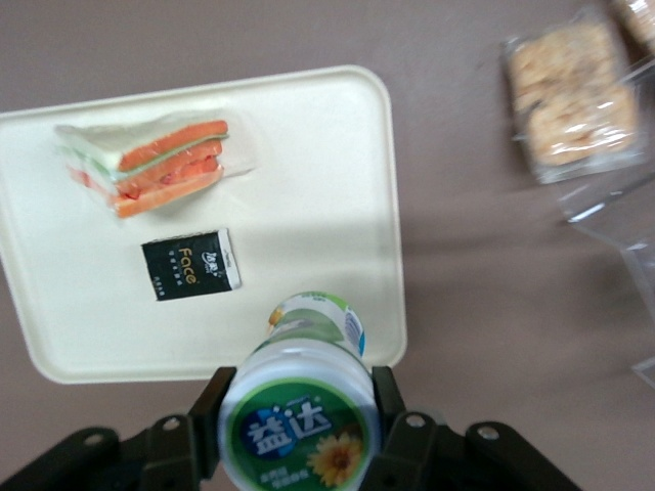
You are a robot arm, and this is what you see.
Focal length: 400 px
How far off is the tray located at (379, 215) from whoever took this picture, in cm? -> approx. 34cm
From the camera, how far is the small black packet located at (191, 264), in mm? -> approx. 339mm
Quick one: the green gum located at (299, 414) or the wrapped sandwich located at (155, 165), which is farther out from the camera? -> the wrapped sandwich
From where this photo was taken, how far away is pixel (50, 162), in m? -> approx. 0.36m
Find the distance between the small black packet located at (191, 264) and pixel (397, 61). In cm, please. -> approx. 24cm
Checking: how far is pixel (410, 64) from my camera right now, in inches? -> approx. 12in
